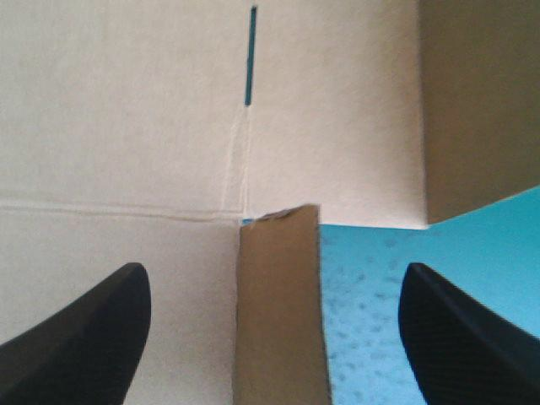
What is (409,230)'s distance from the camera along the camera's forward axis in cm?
22.4

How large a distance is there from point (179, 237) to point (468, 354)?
13.9 centimetres

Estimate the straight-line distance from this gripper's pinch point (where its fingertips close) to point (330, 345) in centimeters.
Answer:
10.0

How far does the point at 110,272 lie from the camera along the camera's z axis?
0.611ft

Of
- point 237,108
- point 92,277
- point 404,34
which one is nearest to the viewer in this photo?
point 92,277

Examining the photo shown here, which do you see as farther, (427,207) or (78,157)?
(427,207)

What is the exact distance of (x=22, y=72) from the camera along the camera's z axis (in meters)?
0.192

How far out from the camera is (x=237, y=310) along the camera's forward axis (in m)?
0.195

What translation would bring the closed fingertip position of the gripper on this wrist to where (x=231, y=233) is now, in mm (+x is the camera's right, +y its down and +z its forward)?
(-20, -8, 80)

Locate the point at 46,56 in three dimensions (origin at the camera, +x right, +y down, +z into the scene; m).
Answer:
(-0.103, -0.059, 0.195)

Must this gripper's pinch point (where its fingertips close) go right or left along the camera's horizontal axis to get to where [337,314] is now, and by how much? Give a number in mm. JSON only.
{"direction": "right", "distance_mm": 32}

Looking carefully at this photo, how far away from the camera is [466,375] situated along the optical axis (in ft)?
0.282

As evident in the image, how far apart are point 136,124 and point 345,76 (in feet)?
0.378

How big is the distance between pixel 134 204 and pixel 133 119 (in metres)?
0.041

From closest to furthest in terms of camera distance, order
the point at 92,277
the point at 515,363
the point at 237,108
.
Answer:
the point at 515,363 → the point at 92,277 → the point at 237,108

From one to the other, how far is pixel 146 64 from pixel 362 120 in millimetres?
116

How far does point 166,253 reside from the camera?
7.62 inches

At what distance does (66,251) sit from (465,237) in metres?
0.202

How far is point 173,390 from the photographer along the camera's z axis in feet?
0.607

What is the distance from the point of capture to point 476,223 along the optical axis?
0.766ft

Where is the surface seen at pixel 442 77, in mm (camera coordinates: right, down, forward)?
(94, -58, 229)

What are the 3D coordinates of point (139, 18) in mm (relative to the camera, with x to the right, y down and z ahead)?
(-65, -82, 209)

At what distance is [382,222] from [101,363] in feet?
0.534

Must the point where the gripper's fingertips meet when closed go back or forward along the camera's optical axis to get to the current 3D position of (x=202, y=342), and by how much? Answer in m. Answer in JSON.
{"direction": "forward", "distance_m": 0.069}

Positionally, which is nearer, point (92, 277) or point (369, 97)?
point (92, 277)

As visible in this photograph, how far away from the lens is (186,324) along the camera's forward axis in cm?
19.1
